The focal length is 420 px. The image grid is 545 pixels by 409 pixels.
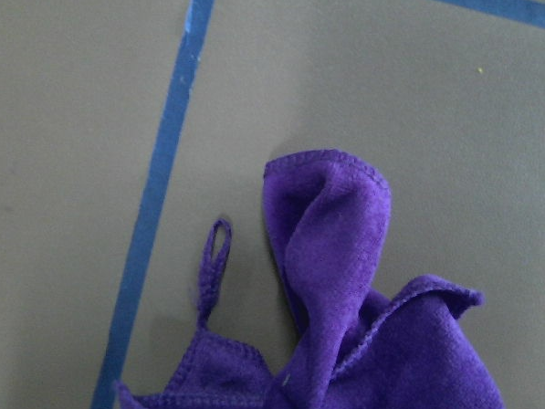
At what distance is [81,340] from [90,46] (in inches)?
5.16

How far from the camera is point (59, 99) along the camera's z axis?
0.614 ft

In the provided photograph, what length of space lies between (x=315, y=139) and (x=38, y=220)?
128 millimetres

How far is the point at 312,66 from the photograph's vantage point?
18.5 centimetres

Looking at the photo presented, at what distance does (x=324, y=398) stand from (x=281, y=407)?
2.0cm

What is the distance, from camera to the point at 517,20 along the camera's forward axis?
0.602ft

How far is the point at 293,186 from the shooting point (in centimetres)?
17.2

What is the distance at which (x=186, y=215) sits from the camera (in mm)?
187

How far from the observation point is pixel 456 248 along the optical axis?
0.608 feet

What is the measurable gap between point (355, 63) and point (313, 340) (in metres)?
0.117

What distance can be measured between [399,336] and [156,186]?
0.392 feet

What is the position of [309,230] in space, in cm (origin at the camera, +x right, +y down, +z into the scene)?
(1.5, 1.0, 16.5)

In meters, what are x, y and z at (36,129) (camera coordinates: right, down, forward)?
(-0.105, -0.034, 0.188)

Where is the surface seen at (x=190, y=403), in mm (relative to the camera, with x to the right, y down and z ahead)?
(-33, 81, 170)

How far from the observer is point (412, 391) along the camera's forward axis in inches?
6.39

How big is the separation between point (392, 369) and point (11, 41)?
0.704ft

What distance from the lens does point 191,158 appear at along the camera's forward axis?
0.613 ft

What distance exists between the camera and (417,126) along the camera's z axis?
0.185m
